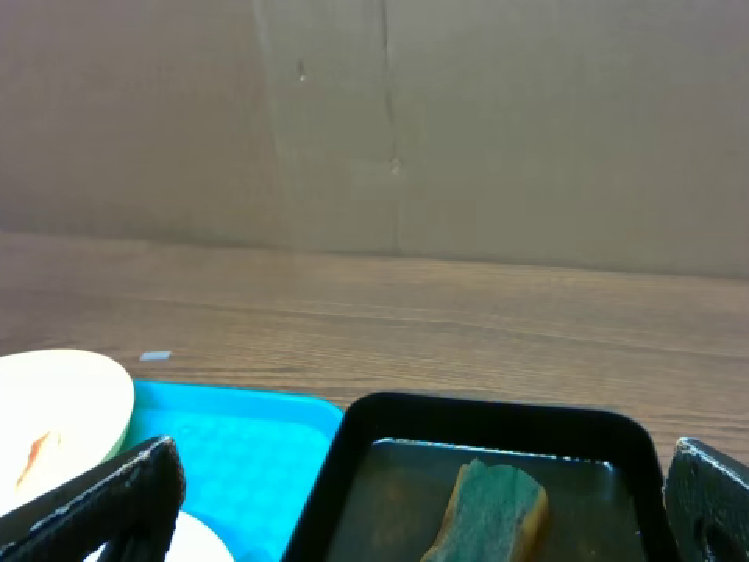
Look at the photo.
If the image is split into two equal columns numbered 0 and 1 from the right, which holds the sponge at 492,503, column 0 or column 1?
Options: column 0 | column 1
=> column 0
Which image half, left or right, should the arm drop a lid in so it is on the other side from the sponge at 492,503?
Options: right | left
=> left
